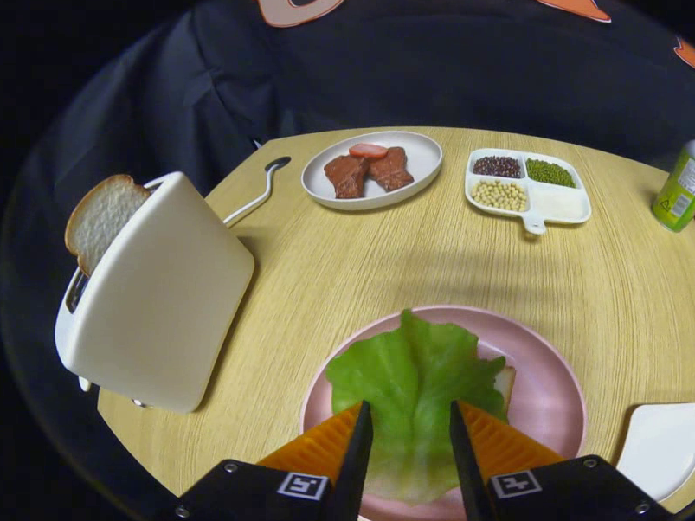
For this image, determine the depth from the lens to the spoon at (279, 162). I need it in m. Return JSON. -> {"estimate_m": 0.539}
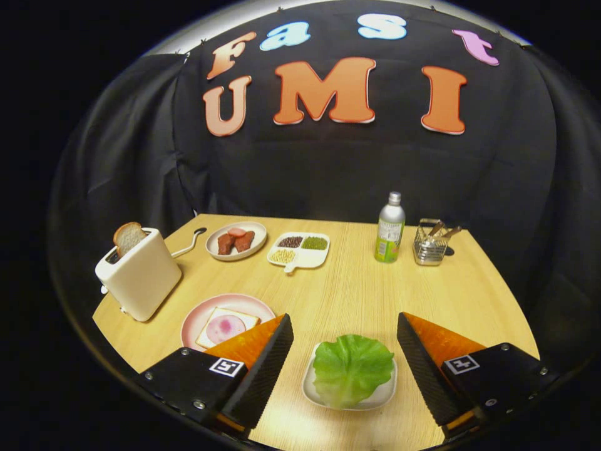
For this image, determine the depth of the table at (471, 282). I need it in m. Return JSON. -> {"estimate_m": 0.342}
